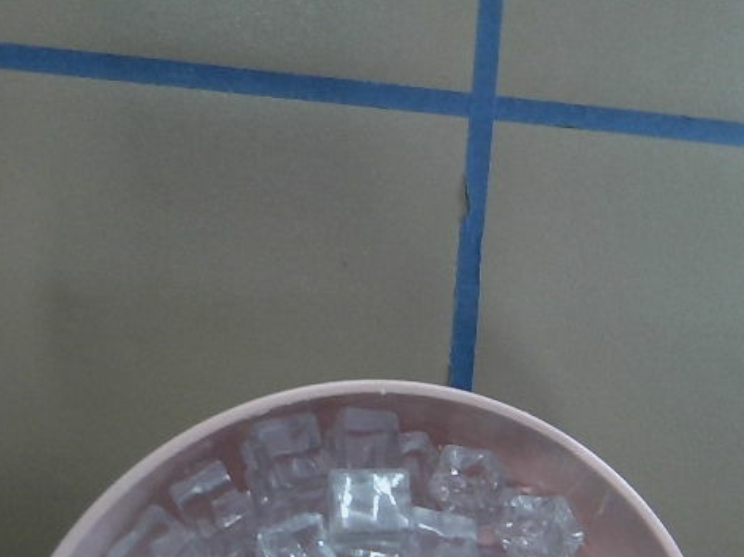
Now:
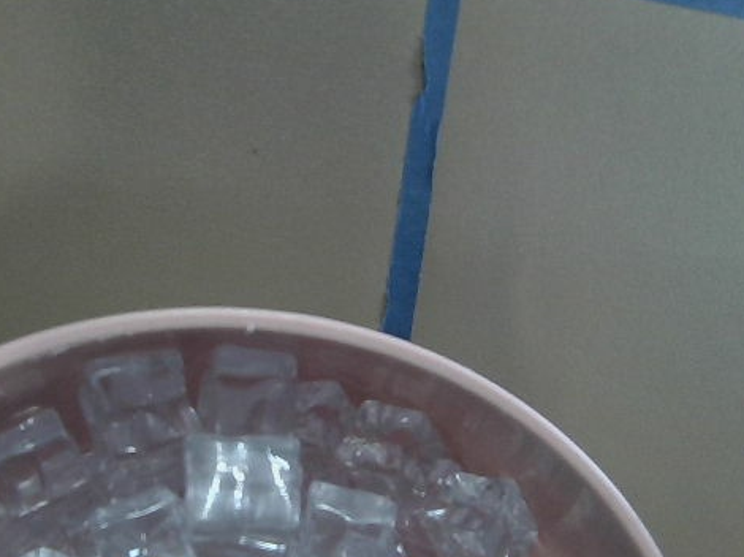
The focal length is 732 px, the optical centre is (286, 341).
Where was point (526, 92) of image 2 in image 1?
[546, 208]
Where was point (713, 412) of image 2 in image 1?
[719, 448]
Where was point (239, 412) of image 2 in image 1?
[361, 455]
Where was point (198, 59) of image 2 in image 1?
[300, 200]
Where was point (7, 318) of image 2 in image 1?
[165, 398]
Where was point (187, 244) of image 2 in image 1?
[297, 336]
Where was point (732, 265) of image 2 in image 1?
[721, 330]
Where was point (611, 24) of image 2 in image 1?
[607, 154]
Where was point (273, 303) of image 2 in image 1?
[363, 377]
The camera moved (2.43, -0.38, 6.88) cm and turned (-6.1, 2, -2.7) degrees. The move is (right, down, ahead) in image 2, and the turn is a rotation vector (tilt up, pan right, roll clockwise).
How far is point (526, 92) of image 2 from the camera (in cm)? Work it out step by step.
Match in image 1: (546, 208)
Lens distortion: small
Without the rotation = (546, 208) rotated by (6.1, -2, 2.7) degrees = (531, 140)
Parallax in y = 140 - 92 = 48 px
Pixels from centre = 140 - 341 = -201 px
Depth = (focal length * move down - pixels from centre * move ahead) / parallax = (732 * (-0.38) - (-201) * 6.88) / 48 = (-278.16 - (-1382.88)) / 48 = 1104.72 / 48 = 23.0 cm
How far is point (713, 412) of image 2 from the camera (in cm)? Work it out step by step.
Match in image 1: (719, 448)
Lens distortion: small
Without the rotation = (719, 448) rotated by (6.1, -2, 2.7) degrees = (677, 387)
Parallax in x = 677 - 713 = -36 px
Pixels from centre = 677 - 286 = 391 px
Depth = (focal length * move right - pixels from centre * move ahead) / parallax = (732 * 2.43 - 391 * 6.88) / (-36) = (1778.76 - 2690.08) / (-36) = -911.32 / (-36) = 25.3 cm
